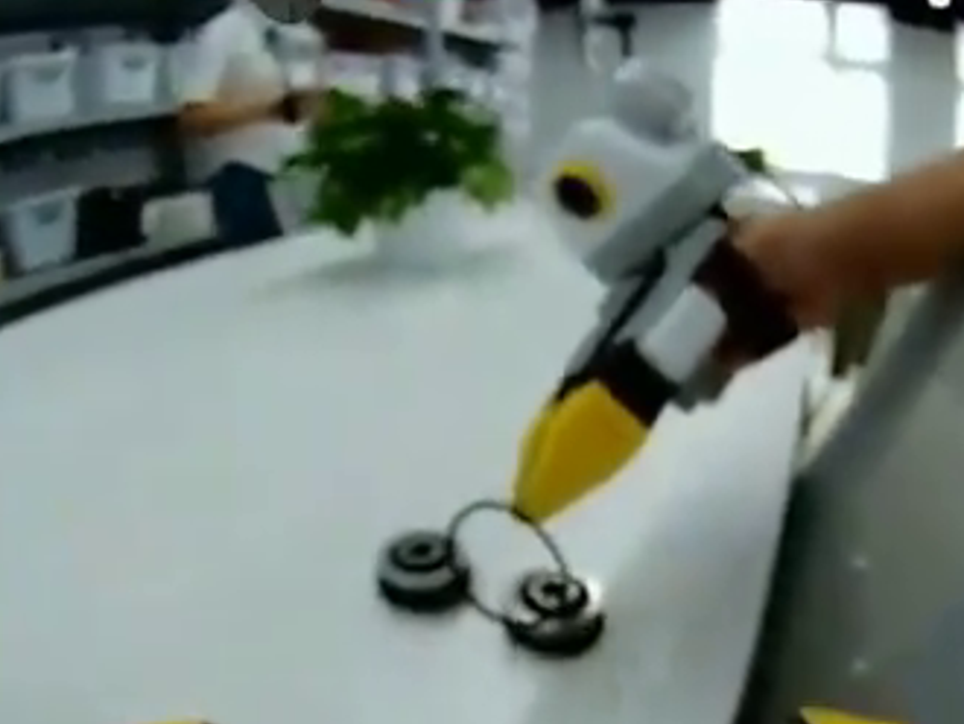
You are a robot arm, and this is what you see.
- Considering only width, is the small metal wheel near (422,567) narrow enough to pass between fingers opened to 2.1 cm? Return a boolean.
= false
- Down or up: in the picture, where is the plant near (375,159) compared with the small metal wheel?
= up
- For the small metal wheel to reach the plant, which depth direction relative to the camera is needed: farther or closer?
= farther
